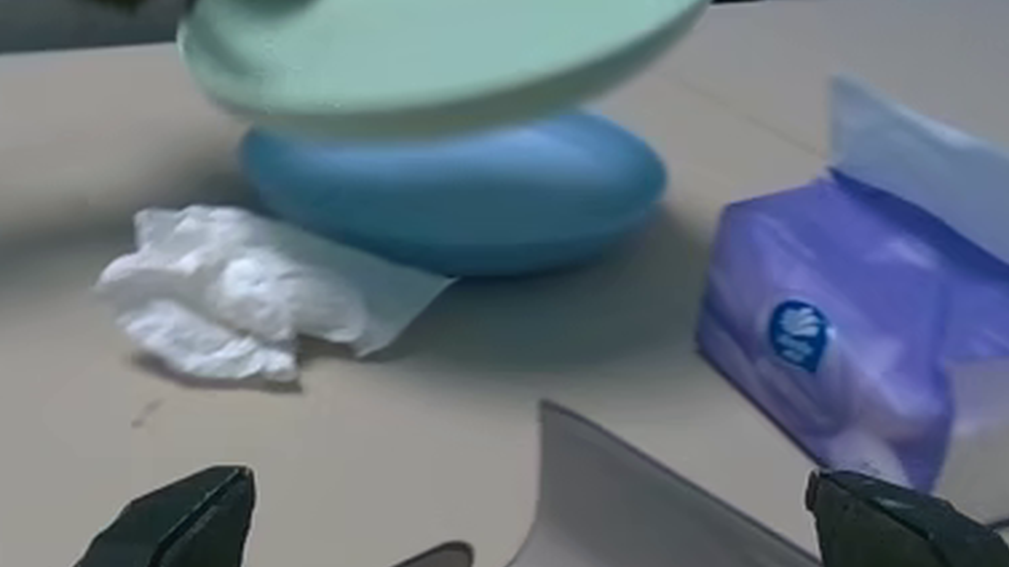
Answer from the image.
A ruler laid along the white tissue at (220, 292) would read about 9.2 centimetres.
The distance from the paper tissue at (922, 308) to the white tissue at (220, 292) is 21.8 centimetres.
